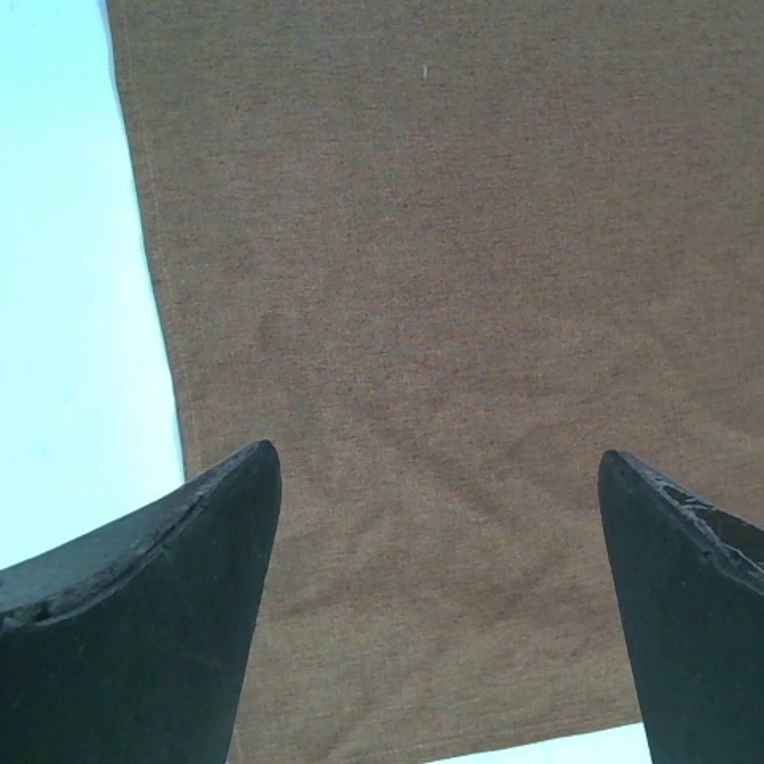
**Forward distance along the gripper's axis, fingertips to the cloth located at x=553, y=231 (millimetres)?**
227mm.

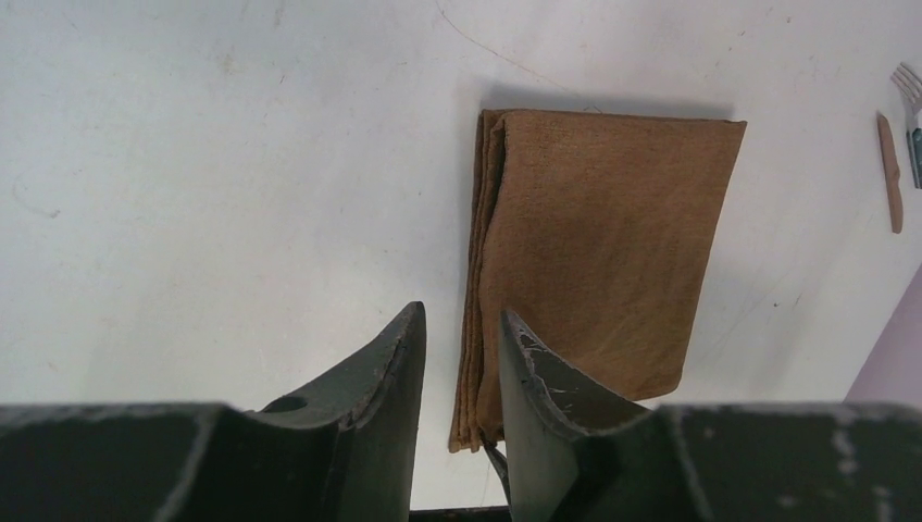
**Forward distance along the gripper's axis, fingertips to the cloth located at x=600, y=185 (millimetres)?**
157mm.

